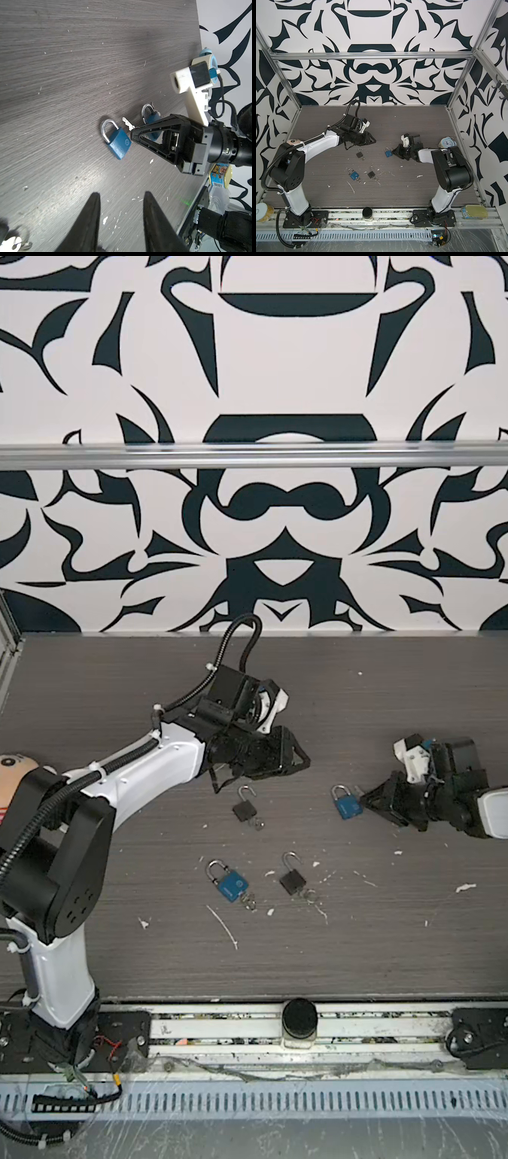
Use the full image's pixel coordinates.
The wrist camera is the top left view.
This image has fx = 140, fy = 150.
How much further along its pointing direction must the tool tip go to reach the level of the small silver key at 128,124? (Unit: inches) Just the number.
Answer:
6.3
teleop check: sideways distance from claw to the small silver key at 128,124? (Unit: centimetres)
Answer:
1.7 right
